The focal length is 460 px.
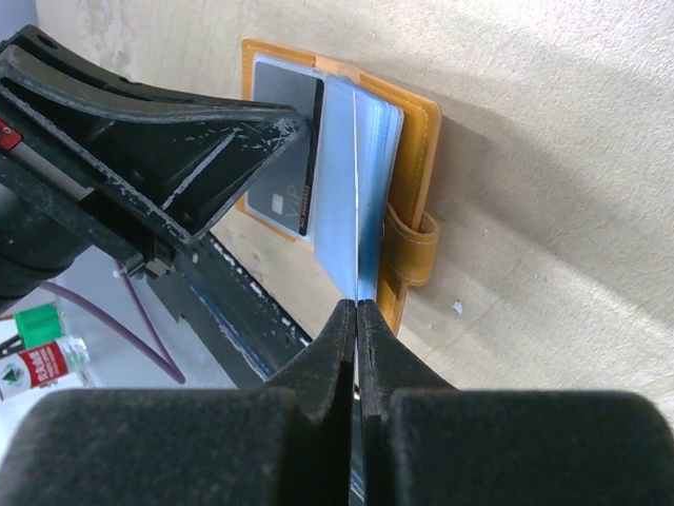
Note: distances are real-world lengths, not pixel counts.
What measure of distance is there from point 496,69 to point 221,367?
33.5cm

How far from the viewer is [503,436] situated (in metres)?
0.032

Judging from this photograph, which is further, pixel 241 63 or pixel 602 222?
pixel 241 63

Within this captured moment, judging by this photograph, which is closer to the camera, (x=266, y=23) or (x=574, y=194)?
(x=574, y=194)

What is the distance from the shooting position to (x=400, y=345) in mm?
101

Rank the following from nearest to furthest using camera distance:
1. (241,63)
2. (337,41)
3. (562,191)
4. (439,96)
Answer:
(562,191) → (439,96) → (337,41) → (241,63)

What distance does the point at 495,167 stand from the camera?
0.173 metres

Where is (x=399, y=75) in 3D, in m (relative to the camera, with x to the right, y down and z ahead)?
(0.027, -0.075, 0.194)

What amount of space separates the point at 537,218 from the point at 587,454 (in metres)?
0.150

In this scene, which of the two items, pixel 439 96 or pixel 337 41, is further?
pixel 337 41

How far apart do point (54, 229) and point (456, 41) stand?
18.1 centimetres

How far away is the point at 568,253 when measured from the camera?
0.161m

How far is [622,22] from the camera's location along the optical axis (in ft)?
0.429

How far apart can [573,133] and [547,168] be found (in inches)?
0.57

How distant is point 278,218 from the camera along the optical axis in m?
0.273

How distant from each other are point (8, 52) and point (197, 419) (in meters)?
0.190

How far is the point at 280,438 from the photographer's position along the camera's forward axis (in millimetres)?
35

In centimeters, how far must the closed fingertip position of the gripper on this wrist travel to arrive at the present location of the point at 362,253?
4.5

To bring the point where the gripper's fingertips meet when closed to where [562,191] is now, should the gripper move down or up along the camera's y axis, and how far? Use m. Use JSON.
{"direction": "up", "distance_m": 0.039}

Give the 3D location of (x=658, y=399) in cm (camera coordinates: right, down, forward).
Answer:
(11.2, 5.1, 15.1)

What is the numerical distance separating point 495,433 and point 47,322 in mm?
1207

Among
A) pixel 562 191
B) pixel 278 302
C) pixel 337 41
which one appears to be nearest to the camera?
pixel 562 191

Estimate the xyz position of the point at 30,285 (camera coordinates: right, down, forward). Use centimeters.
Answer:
(-14.1, 1.5, 21.5)

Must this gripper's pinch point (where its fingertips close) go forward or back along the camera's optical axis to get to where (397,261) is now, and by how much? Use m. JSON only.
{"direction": "forward", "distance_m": 0.037}

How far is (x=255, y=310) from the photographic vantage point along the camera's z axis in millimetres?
340

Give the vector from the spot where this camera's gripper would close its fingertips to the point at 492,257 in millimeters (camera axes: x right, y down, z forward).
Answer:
(58, -16, 36)

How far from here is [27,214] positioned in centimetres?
19.2
